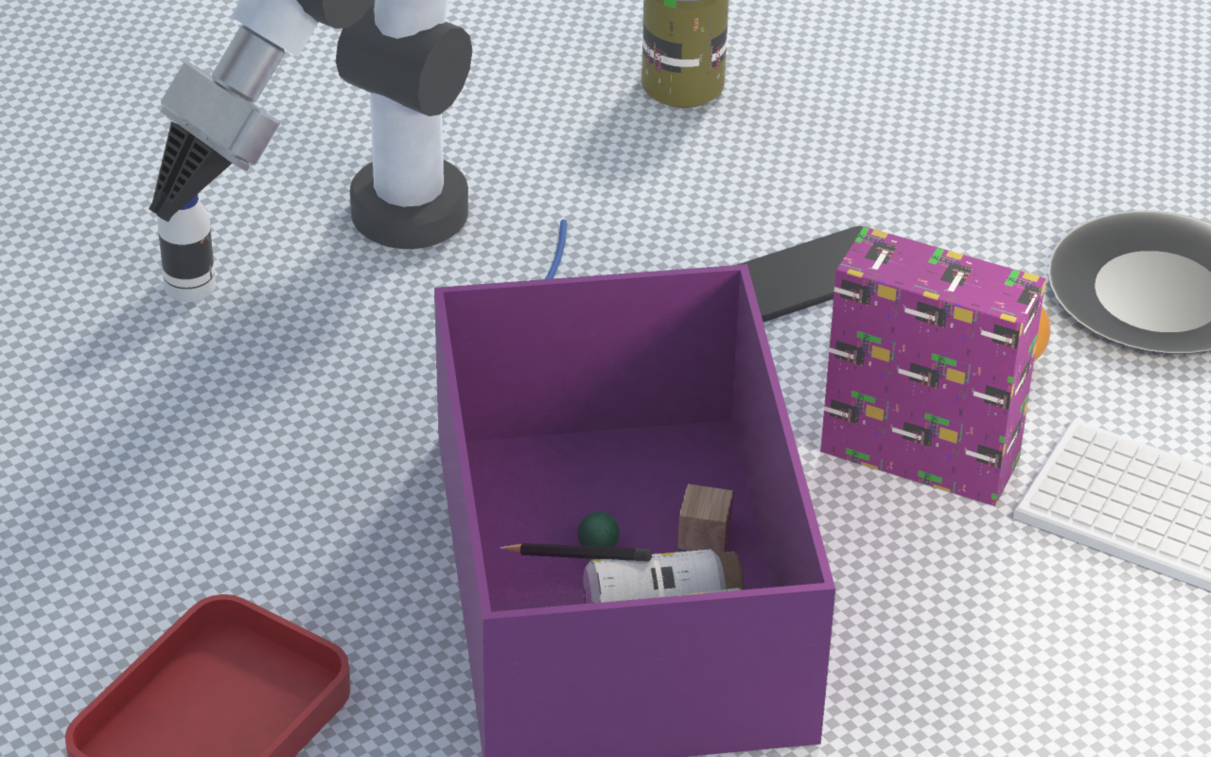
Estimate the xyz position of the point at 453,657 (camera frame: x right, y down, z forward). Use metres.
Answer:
(-0.120, 0.221, 2.356)

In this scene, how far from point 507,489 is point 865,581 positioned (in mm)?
311

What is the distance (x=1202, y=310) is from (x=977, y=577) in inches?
16.23

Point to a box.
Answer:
(930, 364)

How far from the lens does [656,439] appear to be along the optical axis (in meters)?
2.55

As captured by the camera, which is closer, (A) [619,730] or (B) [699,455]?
(A) [619,730]

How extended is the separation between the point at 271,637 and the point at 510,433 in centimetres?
30.4

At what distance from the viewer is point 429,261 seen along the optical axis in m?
2.73

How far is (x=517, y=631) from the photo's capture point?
2165mm

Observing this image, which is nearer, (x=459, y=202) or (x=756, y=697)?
(x=756, y=697)

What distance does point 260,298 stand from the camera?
8.812 feet

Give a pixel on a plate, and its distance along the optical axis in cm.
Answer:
(1138,279), 271.9 cm

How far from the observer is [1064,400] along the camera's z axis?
8.525 ft

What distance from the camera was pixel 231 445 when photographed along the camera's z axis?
2538mm

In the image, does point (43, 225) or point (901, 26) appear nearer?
point (43, 225)

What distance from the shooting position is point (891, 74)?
2963mm

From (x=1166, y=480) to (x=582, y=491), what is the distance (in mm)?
490

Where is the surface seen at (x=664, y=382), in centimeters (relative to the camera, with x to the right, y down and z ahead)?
(5.0, 0.4, 252.9)

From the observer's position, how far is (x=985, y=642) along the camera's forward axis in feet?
7.80
